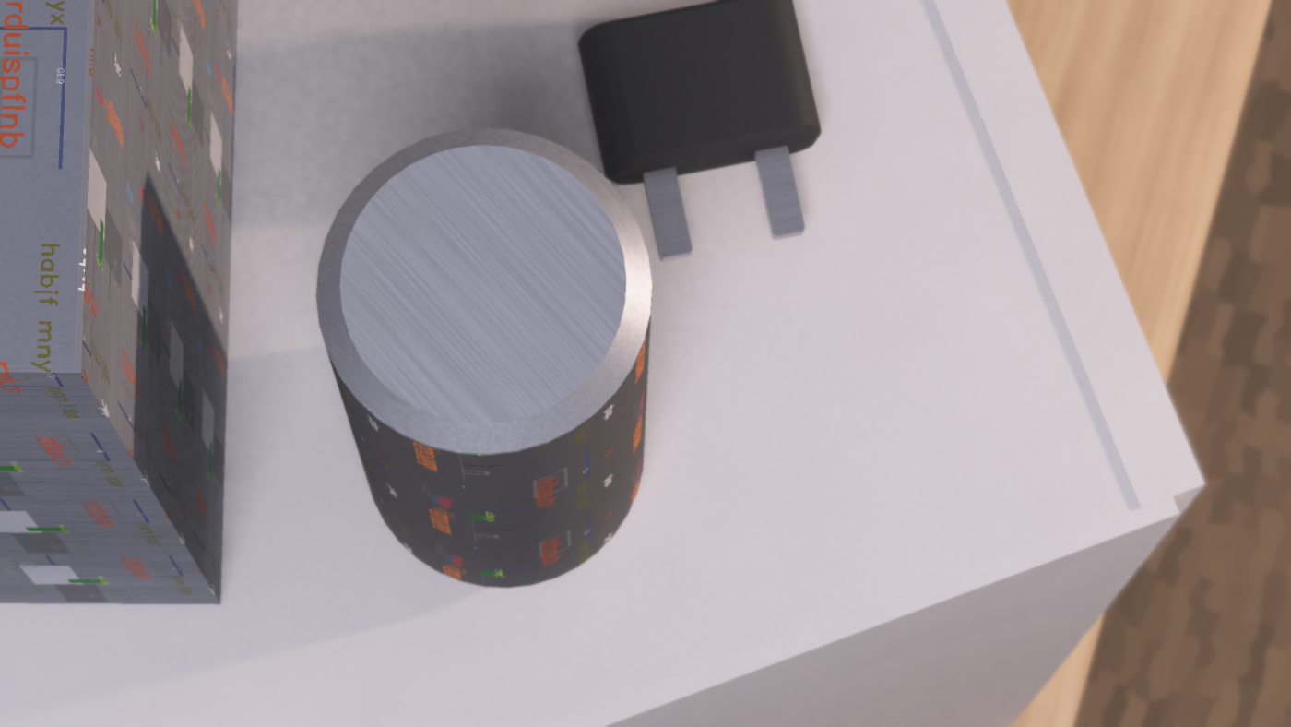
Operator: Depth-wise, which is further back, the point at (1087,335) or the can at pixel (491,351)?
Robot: The point at (1087,335).
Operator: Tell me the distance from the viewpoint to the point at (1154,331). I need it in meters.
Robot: 1.049 m.
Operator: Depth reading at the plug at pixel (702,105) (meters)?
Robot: 0.727 m.
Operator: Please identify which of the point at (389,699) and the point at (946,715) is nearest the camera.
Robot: The point at (389,699).
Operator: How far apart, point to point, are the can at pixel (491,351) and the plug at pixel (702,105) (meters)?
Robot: 0.145 m.
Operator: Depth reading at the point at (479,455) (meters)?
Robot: 0.596 m.
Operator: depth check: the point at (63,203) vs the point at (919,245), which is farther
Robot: The point at (919,245).
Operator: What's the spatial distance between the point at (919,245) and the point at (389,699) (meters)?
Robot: 0.135 m.
